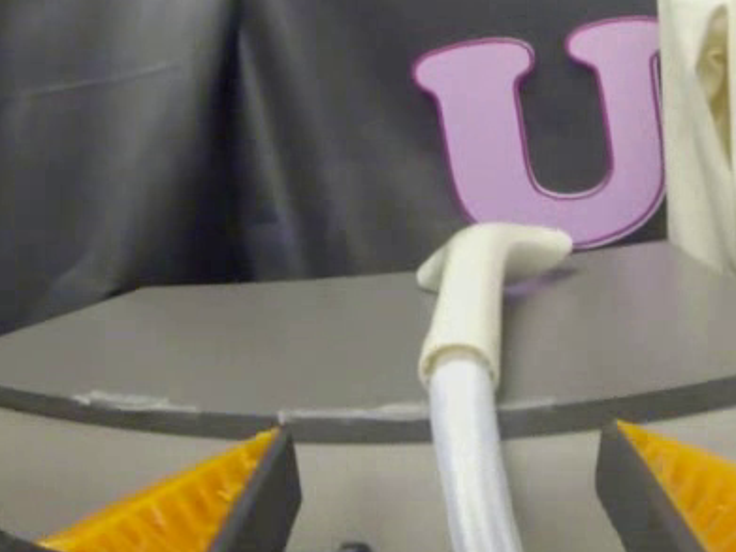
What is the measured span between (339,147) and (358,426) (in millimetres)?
670

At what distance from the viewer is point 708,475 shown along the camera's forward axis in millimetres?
112

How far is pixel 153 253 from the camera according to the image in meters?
0.79

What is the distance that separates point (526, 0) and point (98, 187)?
61.9cm

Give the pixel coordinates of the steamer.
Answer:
(479, 292)

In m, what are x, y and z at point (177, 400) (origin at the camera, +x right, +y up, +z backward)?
(-0.092, -0.071, -0.284)

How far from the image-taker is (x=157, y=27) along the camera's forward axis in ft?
2.50

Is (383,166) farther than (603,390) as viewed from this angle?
Yes

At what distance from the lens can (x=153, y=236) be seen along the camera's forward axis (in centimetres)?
78.2

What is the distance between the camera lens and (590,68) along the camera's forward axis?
69.4cm

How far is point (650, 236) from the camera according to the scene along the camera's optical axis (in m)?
0.72

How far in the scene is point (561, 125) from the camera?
0.73 meters

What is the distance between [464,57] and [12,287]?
0.68 m

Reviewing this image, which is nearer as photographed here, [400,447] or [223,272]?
[400,447]

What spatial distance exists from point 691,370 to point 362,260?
0.68 meters

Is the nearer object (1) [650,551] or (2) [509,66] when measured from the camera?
(1) [650,551]

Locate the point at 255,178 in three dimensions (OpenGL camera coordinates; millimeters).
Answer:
(-167, 159, -881)

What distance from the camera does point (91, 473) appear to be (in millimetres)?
303
